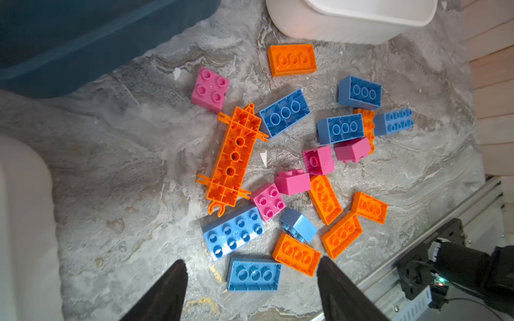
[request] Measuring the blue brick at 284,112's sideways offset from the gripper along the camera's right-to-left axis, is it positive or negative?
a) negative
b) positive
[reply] a)
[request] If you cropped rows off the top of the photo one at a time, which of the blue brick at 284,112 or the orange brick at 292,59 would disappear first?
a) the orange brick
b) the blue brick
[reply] a)
